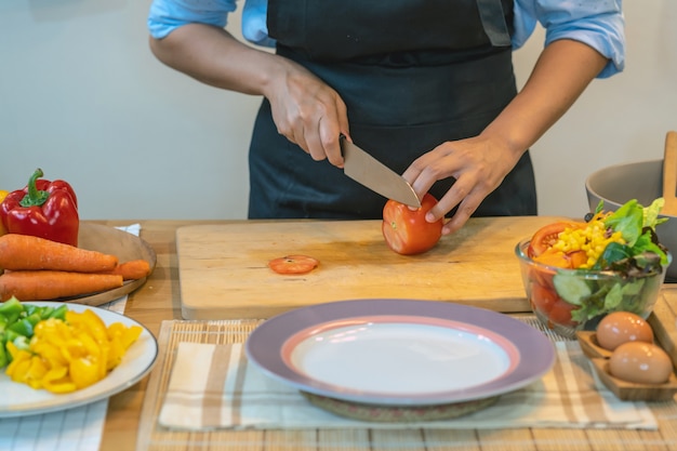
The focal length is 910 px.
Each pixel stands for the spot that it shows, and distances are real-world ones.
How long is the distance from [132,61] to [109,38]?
8cm

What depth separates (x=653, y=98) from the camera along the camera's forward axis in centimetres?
247

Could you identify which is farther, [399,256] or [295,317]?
[399,256]

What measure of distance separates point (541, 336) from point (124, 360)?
460 millimetres

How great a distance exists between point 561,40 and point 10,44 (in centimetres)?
141

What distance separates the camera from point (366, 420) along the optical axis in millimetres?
928

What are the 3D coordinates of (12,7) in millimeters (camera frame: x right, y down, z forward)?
(-813, -545, 2279)

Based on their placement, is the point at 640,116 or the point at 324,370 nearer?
the point at 324,370

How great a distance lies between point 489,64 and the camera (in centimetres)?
170

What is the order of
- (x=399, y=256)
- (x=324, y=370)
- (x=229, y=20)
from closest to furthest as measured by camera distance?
1. (x=324, y=370)
2. (x=399, y=256)
3. (x=229, y=20)

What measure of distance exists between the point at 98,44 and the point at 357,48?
39.0 inches

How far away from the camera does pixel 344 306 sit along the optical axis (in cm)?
110

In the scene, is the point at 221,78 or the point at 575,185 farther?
the point at 575,185

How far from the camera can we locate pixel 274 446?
90 cm

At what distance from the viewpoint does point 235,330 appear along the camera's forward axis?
1.17 m

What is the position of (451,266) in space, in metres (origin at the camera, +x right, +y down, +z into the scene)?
(0.17, 0.06, 1.38)

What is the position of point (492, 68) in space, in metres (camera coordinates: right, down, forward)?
(0.29, -0.29, 1.71)

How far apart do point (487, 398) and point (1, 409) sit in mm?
490

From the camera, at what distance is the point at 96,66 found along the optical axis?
2365mm

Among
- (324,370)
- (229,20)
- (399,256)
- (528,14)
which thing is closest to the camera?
(324,370)

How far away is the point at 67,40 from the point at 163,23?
2.16 ft

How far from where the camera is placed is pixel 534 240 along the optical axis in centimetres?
121

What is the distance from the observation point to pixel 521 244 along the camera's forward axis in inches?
48.4
